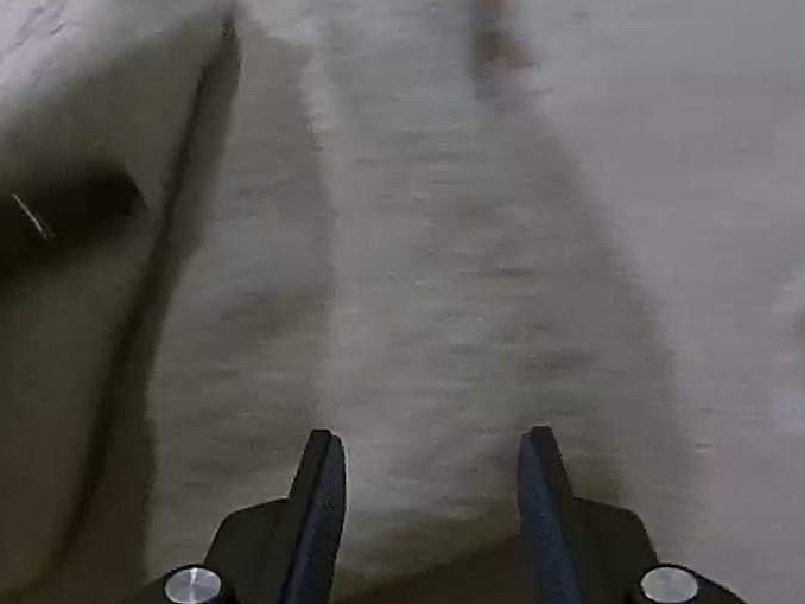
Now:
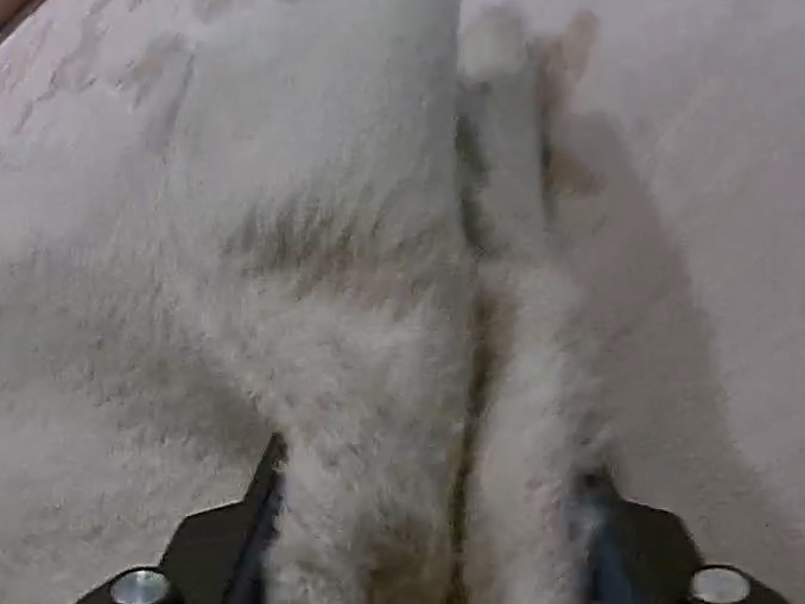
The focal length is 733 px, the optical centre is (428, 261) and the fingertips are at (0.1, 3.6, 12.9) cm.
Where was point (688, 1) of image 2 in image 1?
out of view
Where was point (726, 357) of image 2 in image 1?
[657, 189]
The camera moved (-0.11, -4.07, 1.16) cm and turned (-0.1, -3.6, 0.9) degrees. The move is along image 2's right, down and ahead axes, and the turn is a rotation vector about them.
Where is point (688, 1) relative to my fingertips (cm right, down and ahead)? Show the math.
In image 1: out of view, so can't triangulate
Estimated depth ≈ 22.3 cm
Right of the camera ≈ 8.7 cm
Down from the camera ≈ -8.7 cm
Offset = (right, down, depth) − fingertips = (8.7, -8.7, 22.3) − (0.1, 3.6, 12.9) = (8.6, -12.3, 9.4) cm
Between the fingers? no
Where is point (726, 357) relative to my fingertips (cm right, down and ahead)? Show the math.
In image 1: (657, 189)
Lens distortion: large, but it mostly cancels out here
Without the rotation = (657, 189) rotated by (0.1, 3.6, -0.9) degrees = (707, 182)
Disparity in y = 182 − 357 = -175 px
Pixels from centre = 182 − 261 = -79 px
Depth = (focal length × move down − pixels from centre × move ahead) / disparity = (733 × (-4.07) − (-79) × 1.16) / (-175) = (-2983.31 − (-91.64)) / (-175) = -2891.67 / (-175) = 16.5 cm
Right of the camera ≈ 7.2 cm
Down from the camera ≈ 2.3 cm
Offset = (right, down, depth) − fingertips = (7.2, 2.3, 16.5) − (0.1, 3.6, 12.9) = (7.1, -1.3, 3.6) cm
Between the fingers? no
